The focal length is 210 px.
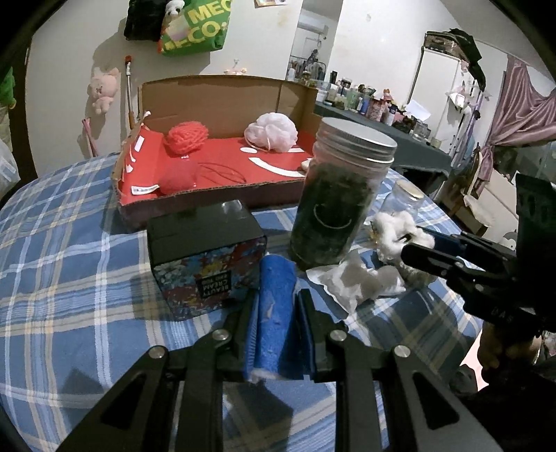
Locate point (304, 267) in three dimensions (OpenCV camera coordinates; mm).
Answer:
(24, 24, 191)

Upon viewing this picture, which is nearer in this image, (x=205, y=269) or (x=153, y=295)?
(x=205, y=269)

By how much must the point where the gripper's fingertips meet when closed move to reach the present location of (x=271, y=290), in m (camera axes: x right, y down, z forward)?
(-0.003, -0.008, -0.018)

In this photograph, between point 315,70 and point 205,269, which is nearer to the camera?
point 205,269

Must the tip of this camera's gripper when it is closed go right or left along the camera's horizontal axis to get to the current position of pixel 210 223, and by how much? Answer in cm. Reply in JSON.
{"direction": "left", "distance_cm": 4.0}

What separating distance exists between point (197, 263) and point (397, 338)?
17.0 cm

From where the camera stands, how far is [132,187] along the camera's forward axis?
192mm

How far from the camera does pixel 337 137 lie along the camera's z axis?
0.380 ft

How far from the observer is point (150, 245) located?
101 mm

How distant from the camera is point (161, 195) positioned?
0.713 feet

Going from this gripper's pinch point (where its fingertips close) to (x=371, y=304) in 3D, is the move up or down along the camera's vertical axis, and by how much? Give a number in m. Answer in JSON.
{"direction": "down", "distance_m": 0.023}

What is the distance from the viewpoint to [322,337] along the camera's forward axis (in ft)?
0.244

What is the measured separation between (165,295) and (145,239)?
101mm

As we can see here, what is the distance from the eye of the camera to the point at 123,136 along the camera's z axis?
2.938 ft

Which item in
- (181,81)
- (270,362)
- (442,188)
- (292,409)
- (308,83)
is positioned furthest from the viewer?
(442,188)

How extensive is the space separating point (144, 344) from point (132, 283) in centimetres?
5.6

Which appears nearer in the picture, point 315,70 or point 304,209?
point 304,209

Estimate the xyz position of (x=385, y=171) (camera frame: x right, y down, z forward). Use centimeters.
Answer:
(7.3, -4.8, 12.8)

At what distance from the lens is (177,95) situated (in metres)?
0.294

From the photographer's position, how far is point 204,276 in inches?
4.64

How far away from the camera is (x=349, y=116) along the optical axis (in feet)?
2.922

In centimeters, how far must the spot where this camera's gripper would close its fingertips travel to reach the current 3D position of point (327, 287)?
6.1

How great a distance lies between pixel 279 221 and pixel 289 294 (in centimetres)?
13.0

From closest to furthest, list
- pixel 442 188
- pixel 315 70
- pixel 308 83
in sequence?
pixel 308 83
pixel 442 188
pixel 315 70

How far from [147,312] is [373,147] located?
192mm

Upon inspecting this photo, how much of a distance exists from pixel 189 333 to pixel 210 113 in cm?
39.3

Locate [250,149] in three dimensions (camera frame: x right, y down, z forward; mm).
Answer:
(-52, -172, 373)
